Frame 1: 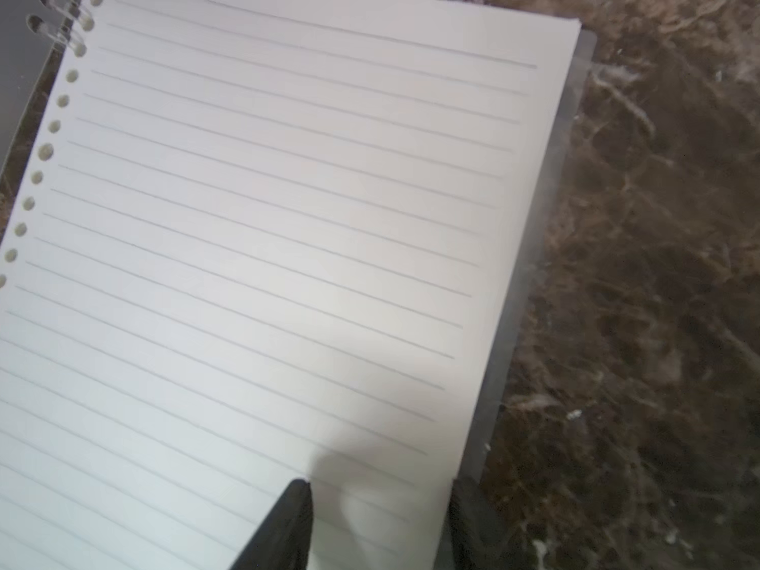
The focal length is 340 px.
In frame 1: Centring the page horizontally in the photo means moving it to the right.
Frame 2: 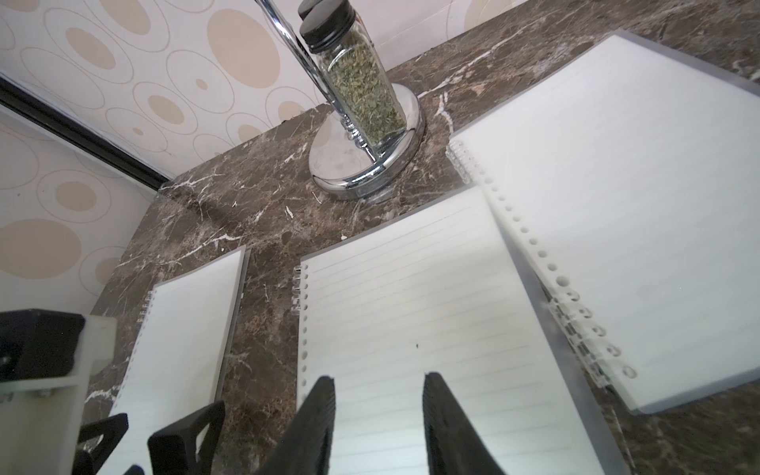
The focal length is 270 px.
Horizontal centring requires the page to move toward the left.
